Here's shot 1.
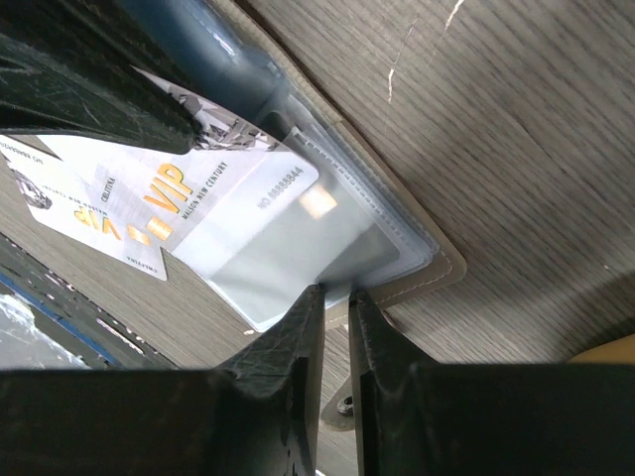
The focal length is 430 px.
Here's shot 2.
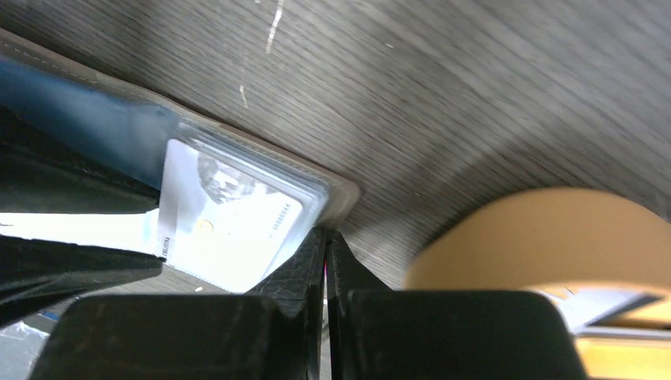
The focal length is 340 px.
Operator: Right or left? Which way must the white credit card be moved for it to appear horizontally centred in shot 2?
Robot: right
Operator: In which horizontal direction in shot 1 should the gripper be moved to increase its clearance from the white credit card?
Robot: right
